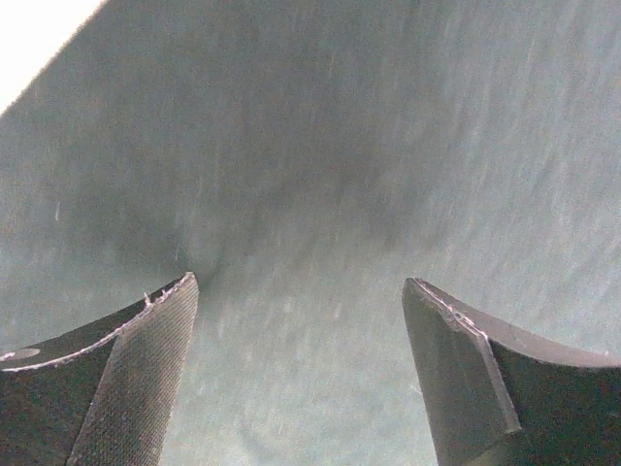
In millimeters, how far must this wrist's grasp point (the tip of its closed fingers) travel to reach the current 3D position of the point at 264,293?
25

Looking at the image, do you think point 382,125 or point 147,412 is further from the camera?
point 382,125

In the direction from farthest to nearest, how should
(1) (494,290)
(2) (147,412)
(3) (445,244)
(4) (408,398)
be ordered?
(4) (408,398) → (1) (494,290) → (3) (445,244) → (2) (147,412)

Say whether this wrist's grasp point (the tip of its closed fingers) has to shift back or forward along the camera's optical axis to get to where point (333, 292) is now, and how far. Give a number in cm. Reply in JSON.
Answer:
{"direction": "forward", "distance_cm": 2.5}

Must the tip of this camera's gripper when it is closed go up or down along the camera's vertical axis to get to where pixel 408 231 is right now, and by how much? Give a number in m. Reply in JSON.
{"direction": "up", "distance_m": 0.020}

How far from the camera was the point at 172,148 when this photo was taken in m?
0.130

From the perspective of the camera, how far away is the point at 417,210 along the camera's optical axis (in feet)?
0.533

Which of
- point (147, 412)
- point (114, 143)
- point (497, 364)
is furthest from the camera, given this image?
point (114, 143)

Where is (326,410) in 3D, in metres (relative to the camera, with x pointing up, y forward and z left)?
(-0.098, 0.213, -0.008)

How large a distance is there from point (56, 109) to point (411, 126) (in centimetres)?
12.1

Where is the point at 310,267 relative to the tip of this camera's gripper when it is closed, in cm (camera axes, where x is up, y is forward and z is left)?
(0.4, 1.5, -0.3)

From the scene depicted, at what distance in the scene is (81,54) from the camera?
0.370 ft

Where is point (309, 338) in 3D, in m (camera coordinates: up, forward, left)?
(-0.050, 0.184, 0.001)

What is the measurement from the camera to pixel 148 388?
0.100 meters

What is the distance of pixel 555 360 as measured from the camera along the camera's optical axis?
2.55 inches

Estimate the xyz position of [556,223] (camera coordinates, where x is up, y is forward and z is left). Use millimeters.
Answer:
(5, 182, -118)

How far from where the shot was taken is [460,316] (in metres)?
0.099

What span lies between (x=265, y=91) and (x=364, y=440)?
0.210 metres

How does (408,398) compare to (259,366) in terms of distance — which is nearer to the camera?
(259,366)

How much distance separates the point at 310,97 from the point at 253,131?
0.023m

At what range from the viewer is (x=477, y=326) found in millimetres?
92

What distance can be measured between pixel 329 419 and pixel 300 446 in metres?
0.026

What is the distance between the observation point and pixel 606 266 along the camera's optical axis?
0.205 m

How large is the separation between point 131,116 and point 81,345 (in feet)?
0.251

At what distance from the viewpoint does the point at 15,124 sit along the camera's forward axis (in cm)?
11.7

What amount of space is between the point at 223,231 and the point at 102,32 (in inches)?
2.94

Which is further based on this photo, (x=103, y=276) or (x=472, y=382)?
(x=103, y=276)
